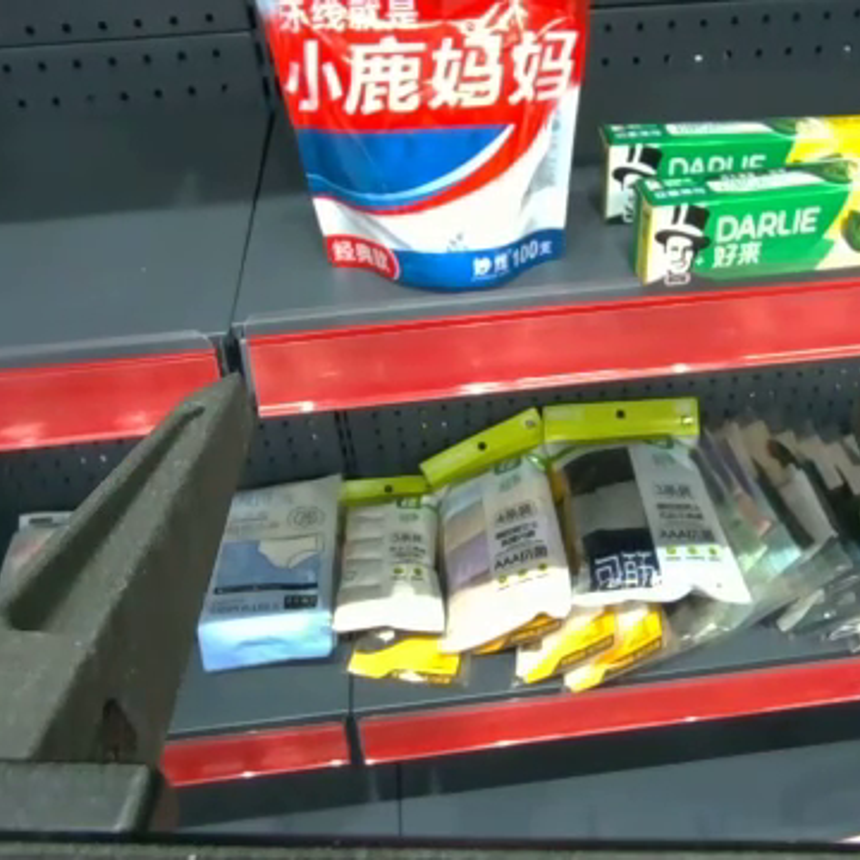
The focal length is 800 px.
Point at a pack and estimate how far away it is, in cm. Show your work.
Pixel: (428, 84)
Edges: (299, 145), (572, 145)
Apparent size = 572 − 299 = 273 px
Physical size ≈ 12.9 cm
Depth = focal length × physical size ÷ apparent size = 800 × 12.9 ÷ 273 = 37.8 cm
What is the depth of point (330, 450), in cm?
81.8
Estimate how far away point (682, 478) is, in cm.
74.6
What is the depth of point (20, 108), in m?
0.580
